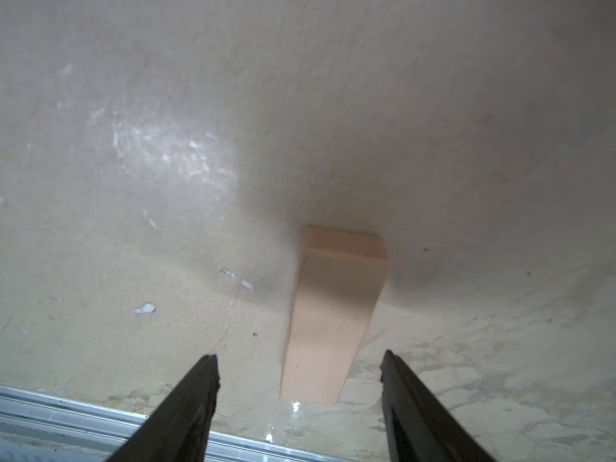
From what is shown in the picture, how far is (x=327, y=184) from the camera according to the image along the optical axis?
0.09m

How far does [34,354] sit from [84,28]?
16.7cm

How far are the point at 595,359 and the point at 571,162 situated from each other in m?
0.11

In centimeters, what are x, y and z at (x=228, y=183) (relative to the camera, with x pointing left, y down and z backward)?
(2.7, -1.5, -8.5)

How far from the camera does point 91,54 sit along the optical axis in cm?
6.6

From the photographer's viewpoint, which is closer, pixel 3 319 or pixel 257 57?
pixel 257 57

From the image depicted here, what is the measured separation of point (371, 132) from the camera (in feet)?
0.25

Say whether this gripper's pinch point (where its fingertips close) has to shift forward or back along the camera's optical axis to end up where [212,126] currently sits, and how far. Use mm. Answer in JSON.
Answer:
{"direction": "back", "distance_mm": 20}

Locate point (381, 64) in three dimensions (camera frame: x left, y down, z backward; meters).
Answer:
(-0.019, -0.040, -0.068)

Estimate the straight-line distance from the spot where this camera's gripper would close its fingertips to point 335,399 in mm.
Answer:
46

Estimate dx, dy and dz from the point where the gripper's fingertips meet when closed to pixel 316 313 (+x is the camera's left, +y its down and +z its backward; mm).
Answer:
(-5, -21, -2)

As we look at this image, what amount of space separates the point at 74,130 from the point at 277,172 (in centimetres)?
6.1

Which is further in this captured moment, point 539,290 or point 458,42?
point 539,290

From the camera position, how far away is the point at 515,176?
83 mm

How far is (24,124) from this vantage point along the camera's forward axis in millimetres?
74

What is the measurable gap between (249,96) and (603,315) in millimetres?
165

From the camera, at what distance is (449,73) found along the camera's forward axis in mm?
68

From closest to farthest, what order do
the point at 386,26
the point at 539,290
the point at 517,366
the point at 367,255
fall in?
the point at 386,26 < the point at 367,255 < the point at 539,290 < the point at 517,366

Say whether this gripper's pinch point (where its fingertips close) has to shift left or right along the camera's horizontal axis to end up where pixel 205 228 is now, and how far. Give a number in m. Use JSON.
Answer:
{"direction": "left", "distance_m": 0.035}

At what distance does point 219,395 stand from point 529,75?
19.6cm

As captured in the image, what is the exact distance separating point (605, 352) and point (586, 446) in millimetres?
111

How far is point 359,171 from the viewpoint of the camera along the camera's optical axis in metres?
0.08

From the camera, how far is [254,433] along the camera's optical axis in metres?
0.19

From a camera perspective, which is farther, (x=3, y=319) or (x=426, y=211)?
(x=3, y=319)

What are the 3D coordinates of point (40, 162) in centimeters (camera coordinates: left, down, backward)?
(8.6, -2.0, -8.0)

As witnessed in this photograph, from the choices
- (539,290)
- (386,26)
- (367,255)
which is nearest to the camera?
(386,26)

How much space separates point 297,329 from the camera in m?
0.10
